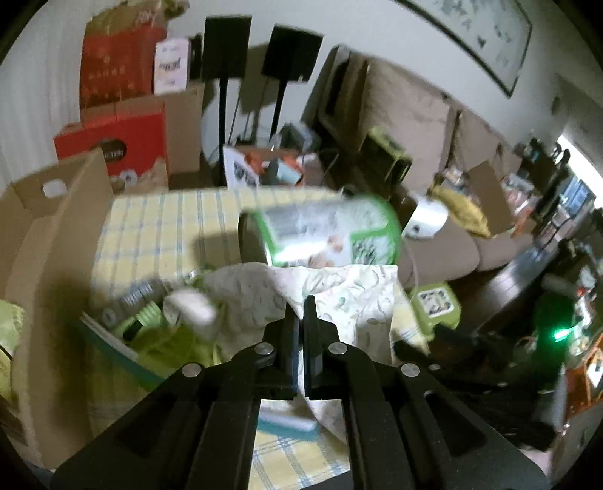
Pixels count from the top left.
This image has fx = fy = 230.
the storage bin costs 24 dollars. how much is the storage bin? the storage bin costs 24 dollars.
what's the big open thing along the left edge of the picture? a cardboard box
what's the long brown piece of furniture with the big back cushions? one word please sofa
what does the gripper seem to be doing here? it seems to be handling a patterned cloth over a cluttered table.
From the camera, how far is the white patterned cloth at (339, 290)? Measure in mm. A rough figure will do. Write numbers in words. One hundred forty-three millimetres.
